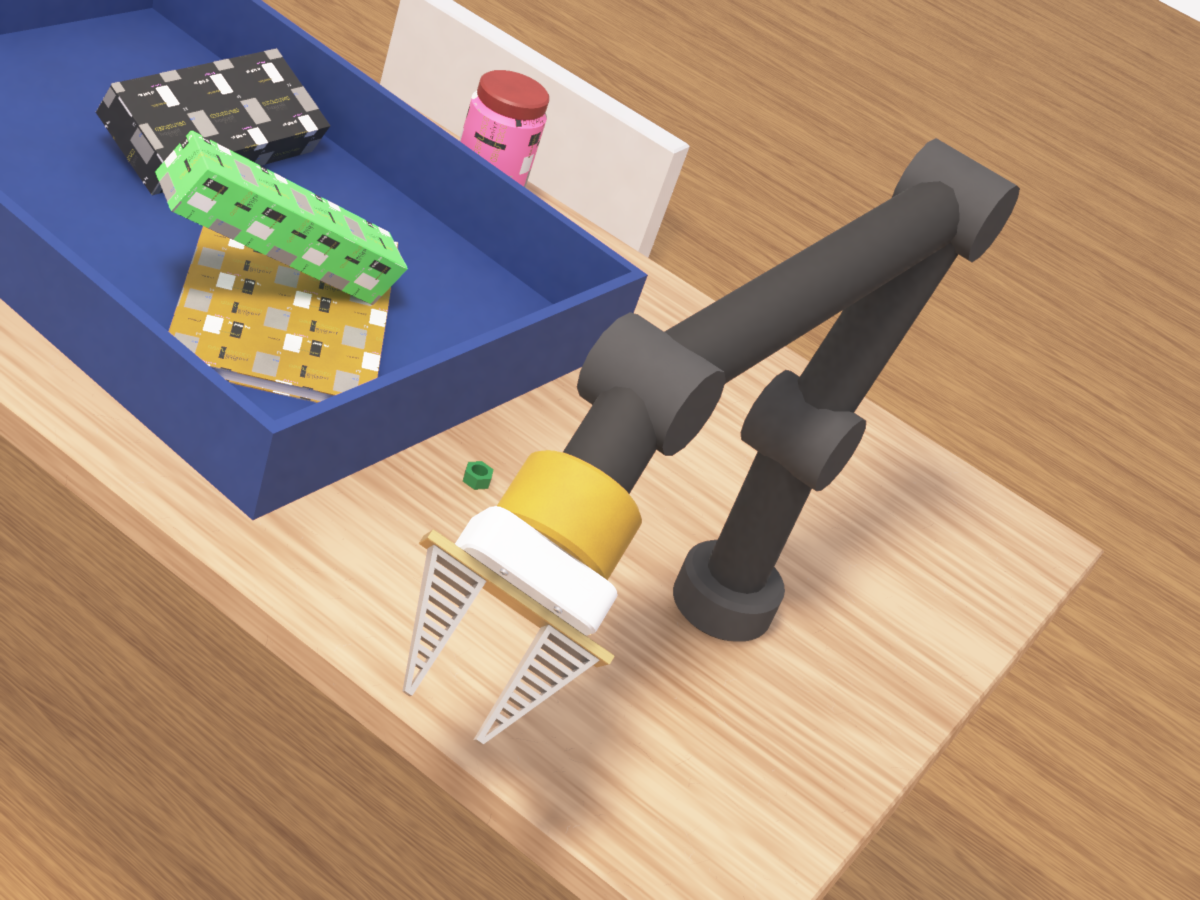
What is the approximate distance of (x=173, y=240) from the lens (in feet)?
4.47

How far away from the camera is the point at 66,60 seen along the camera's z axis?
1525mm

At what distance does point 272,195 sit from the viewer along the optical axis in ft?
4.08

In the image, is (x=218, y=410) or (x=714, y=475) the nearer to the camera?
(x=218, y=410)

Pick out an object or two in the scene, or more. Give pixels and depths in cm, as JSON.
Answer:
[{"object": "box", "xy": [214, 107], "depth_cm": 143.6}, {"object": "book", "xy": [275, 323], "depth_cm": 129.8}]

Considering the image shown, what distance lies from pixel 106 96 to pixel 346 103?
21.8 centimetres

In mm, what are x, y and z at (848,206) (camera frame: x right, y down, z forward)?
(515, -505, 3616)

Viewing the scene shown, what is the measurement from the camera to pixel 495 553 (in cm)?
87.3

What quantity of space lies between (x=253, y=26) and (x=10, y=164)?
290mm

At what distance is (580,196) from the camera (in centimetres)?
302.9

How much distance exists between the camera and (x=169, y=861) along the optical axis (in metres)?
1.90

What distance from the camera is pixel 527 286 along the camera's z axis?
1462mm

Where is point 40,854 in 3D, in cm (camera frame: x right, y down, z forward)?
(-59.6, 43.1, 185.7)

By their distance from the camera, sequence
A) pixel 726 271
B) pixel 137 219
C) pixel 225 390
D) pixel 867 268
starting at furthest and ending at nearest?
1. pixel 726 271
2. pixel 137 219
3. pixel 225 390
4. pixel 867 268

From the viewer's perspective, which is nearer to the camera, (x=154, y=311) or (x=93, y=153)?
(x=154, y=311)

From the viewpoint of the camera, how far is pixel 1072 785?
2.43 meters

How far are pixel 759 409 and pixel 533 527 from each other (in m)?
0.27

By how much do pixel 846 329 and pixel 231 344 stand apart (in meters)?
0.45
